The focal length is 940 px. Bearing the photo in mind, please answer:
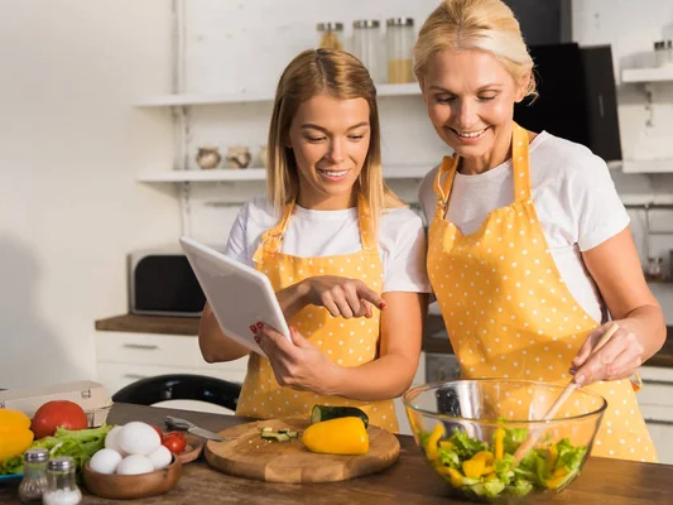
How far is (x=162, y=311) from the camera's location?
13.0 ft

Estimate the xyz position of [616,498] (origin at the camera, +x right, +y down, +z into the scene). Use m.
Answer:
(0.39, 0.34, 1.31)

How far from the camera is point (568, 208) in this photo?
66.4 inches

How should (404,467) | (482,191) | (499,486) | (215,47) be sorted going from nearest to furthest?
(499,486) < (404,467) < (482,191) < (215,47)

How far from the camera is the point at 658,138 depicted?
11.4 feet

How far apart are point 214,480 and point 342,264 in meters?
0.60

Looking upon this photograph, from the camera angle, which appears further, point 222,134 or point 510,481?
point 222,134

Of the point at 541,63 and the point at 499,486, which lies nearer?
the point at 499,486

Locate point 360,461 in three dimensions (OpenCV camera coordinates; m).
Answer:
(0.04, 0.32, 1.45)

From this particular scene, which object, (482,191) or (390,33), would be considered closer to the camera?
(482,191)

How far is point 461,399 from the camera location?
149cm

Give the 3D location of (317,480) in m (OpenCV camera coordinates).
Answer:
(-0.03, 0.34, 1.42)

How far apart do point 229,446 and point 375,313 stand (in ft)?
1.60

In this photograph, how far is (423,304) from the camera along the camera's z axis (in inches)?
75.9

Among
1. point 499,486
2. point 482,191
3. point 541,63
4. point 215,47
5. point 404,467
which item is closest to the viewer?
point 499,486

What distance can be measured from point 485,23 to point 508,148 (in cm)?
26

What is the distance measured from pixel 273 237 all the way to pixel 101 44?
84.5 inches

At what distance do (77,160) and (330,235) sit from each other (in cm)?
203

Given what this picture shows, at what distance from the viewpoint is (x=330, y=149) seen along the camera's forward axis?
6.01 ft

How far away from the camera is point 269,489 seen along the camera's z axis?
140 cm

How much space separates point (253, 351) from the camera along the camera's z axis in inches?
73.4

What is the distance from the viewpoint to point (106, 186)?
12.7 ft

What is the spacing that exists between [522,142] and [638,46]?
6.21 ft
